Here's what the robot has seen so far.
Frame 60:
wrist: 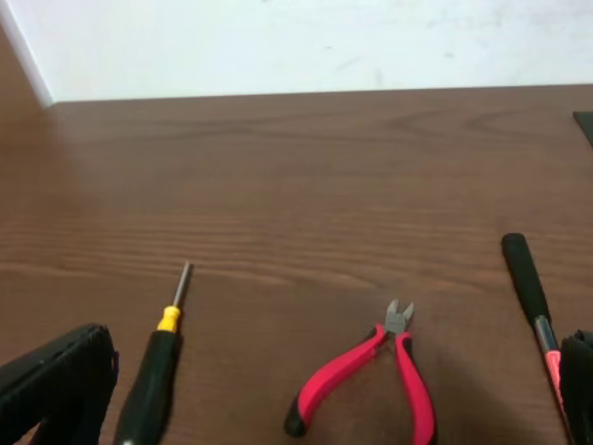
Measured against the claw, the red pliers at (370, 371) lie right.
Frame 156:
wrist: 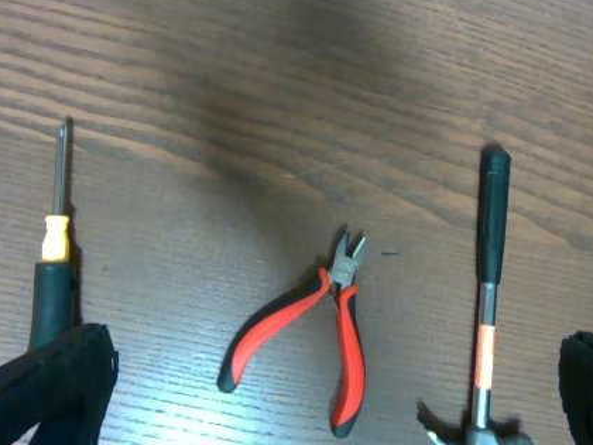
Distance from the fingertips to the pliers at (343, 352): 7 inches.
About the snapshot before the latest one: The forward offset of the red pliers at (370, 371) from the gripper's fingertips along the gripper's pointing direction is 5 inches.
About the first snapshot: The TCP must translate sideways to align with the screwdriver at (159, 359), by 4 inches to the left.
